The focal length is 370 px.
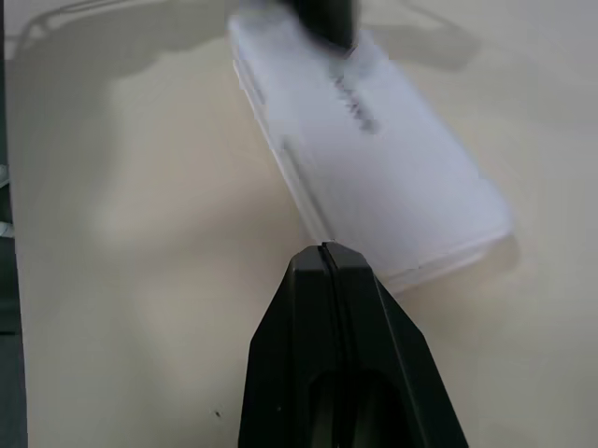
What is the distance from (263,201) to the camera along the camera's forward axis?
0.172 m

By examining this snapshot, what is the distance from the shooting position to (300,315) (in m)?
0.065

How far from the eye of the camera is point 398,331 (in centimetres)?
6.5

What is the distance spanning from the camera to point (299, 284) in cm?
7.2

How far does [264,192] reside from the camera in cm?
17.5

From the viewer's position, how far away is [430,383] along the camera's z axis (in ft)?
0.192

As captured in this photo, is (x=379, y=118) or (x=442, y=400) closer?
(x=442, y=400)

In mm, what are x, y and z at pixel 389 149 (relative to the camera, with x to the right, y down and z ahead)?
(38, -30, 147)

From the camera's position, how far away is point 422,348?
0.208ft

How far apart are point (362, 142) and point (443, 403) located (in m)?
0.111

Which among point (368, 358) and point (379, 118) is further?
point (379, 118)

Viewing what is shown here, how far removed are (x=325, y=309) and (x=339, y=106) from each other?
11.7 cm

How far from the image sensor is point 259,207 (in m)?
0.171

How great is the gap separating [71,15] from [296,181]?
0.818 feet

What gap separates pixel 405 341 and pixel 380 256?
6.1cm

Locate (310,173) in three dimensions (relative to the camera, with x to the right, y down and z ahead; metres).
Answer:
(0.006, -0.020, 0.146)

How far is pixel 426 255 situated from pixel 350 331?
72 millimetres

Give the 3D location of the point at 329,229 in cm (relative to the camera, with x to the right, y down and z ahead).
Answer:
(1.2, 0.2, 13.1)

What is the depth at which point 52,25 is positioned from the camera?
268 millimetres

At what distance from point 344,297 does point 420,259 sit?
65mm
